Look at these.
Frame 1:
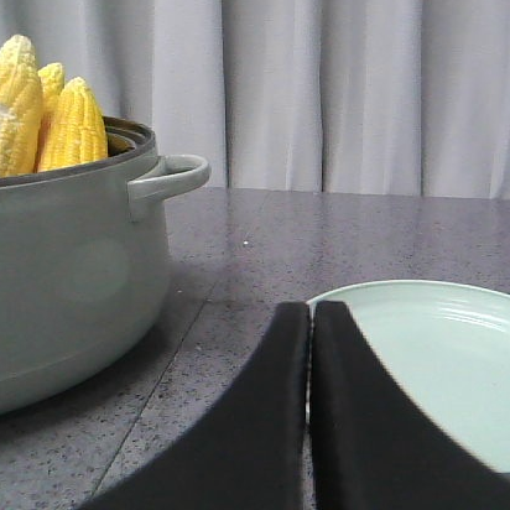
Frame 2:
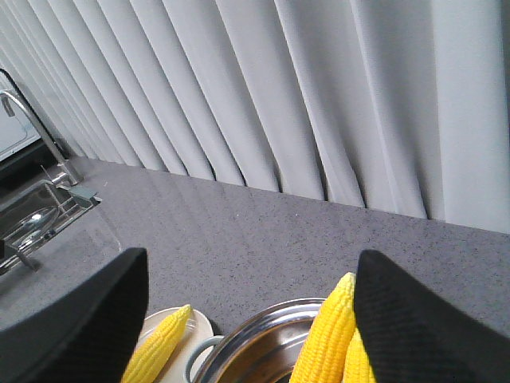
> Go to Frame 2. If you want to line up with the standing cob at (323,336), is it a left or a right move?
right
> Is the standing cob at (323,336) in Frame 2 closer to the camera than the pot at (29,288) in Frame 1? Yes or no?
No.
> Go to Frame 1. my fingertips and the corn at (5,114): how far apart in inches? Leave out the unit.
13.0
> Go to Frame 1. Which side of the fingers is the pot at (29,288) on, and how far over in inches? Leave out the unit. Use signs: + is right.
-5.4
